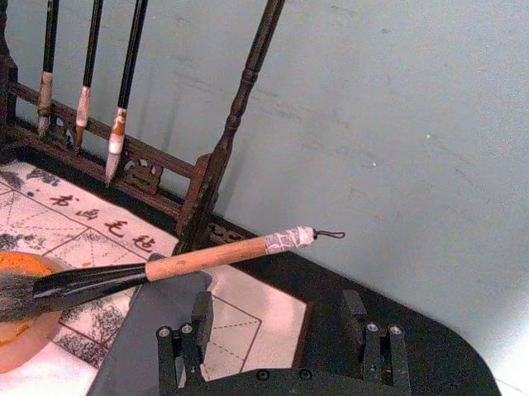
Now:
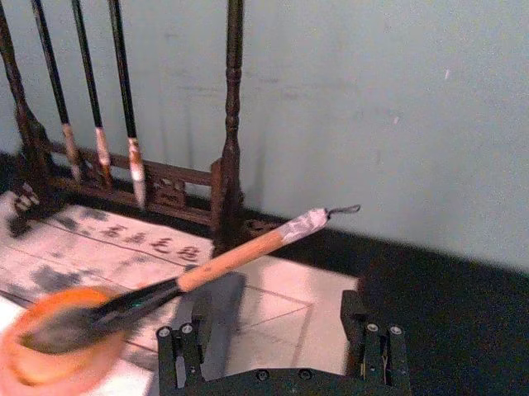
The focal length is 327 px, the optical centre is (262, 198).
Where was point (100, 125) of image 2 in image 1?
[89, 85]
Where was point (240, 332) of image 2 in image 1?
hidden
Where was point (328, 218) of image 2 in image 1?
[315, 238]
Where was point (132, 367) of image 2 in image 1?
[63, 353]
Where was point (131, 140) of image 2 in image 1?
[120, 110]
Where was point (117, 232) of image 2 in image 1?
[69, 202]
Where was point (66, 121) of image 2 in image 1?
[49, 70]
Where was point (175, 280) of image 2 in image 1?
[144, 266]
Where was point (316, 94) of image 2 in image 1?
[310, 119]
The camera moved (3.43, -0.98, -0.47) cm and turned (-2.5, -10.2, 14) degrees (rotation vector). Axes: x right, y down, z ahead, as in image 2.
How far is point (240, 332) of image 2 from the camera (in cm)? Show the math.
In image 1: hidden, so can't triangulate
Estimated depth ~ 28.9 cm
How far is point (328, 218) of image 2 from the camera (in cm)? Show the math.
In image 1: (315, 238)
Lens distortion: small
With the camera's turn undone = (315, 238) rotated by (2.5, 10.2, -14) degrees = (383, 203)
Disparity in x = 383 - 328 = 55 px
Pixels from centre = 383 - 262 = 121 px
Depth = (focal length * move right - pixels from centre * move ahead) / disparity = (327 * 3.43 - 121 * (-0.47)) / 55 = (1121.61 - (-56.87)) / 55 = 1178.48 / 55 = 21.4 cm
